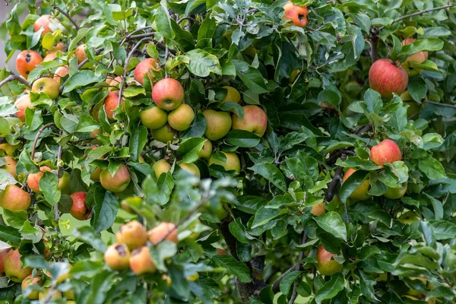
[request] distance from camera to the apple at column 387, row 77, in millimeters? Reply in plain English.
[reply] The depth of the apple at column 387, row 77 is 1638 millimeters.
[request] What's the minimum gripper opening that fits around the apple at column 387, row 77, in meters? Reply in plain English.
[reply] The physical width of the apple at column 387, row 77 comes out to 0.073 meters.
